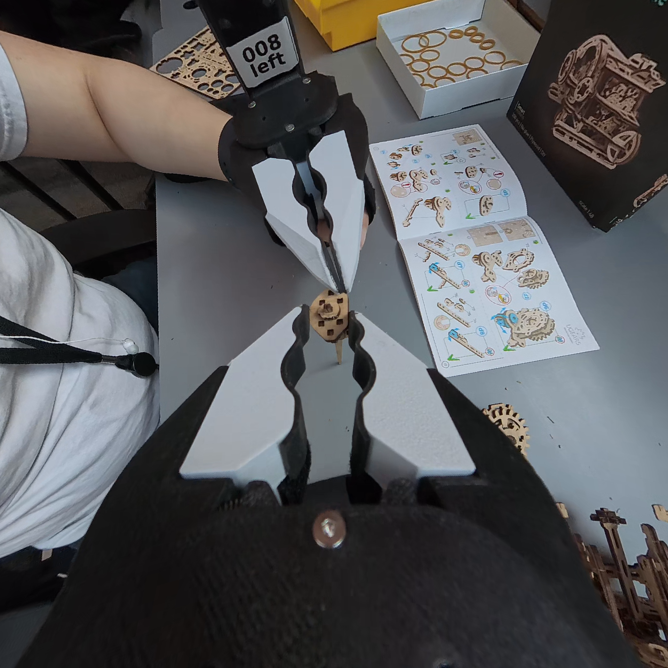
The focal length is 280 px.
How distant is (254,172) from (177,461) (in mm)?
173

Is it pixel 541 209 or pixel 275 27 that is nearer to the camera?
pixel 275 27

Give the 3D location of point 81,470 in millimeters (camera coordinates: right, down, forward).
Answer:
(-271, 147, 302)

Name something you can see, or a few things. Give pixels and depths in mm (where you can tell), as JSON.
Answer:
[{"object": "grey table", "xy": [224, 289], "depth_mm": 301}, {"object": "loose gear", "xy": [506, 426]}, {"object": "pointed stick", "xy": [340, 352]}, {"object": "instruction booklet", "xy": [480, 253], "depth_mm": 283}, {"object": "black product box", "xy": [596, 108], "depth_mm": 256}]

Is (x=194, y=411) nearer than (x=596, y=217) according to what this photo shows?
Yes

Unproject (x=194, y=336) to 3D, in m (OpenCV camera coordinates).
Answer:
(-0.141, 0.003, 0.284)

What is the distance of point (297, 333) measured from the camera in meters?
0.114

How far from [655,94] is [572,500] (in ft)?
1.035

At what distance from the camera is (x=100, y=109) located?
29.2 cm

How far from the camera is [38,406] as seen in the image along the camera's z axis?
264 millimetres

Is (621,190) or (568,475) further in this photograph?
(621,190)

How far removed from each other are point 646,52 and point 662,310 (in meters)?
0.206

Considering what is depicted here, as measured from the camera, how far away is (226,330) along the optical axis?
0.284 m

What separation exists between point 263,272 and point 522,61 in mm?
464

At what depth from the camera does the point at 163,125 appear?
28.7cm

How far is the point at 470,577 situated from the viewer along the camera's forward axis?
0.045m

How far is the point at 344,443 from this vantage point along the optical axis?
23.7 cm

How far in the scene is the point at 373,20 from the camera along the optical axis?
0.418 m
